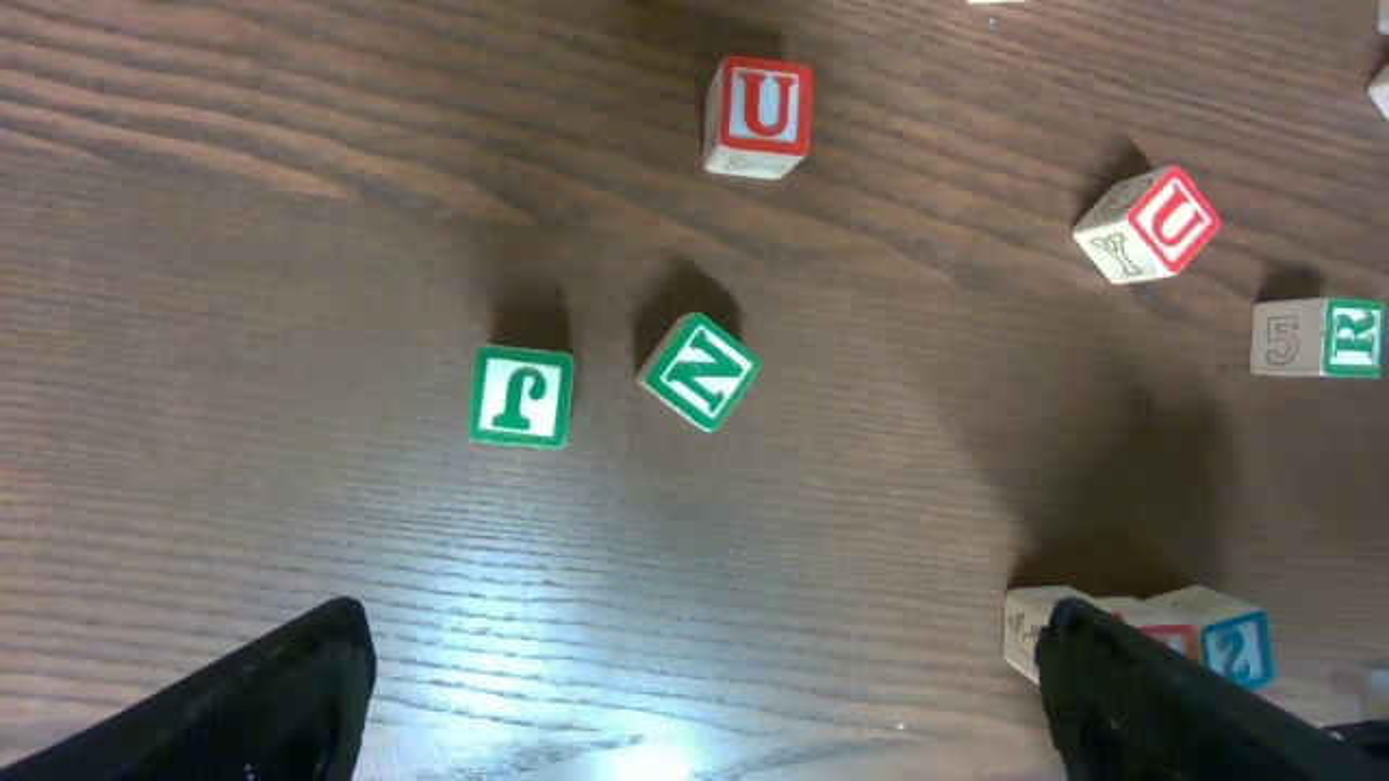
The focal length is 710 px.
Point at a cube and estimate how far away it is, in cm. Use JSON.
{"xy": [524, 378], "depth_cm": 22.0}
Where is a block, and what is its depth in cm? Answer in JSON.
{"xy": [1151, 224], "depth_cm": 25.4}
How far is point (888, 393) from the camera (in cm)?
27.3
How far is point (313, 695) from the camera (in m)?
0.084
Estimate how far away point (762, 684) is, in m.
0.269
